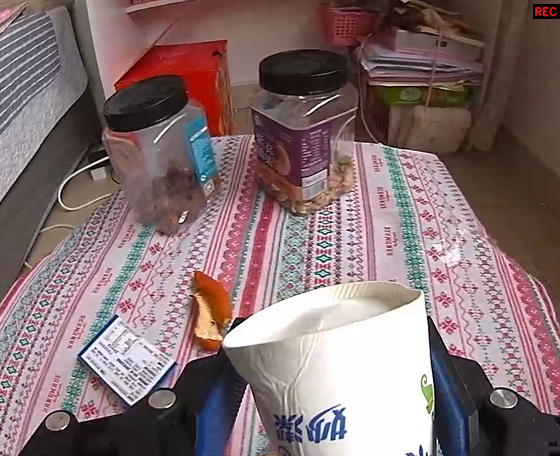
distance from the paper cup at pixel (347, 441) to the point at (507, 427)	3 cm.
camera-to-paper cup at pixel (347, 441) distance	7 cm.
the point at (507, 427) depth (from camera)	6 cm.
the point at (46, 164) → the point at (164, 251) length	68 cm.
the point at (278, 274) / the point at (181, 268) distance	10 cm.
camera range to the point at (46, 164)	84 cm.
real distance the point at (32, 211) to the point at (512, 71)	127 cm.
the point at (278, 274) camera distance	37 cm.
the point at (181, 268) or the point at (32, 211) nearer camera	The point at (181, 268).
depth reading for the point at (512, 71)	77 cm.
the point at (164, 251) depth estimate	41 cm.
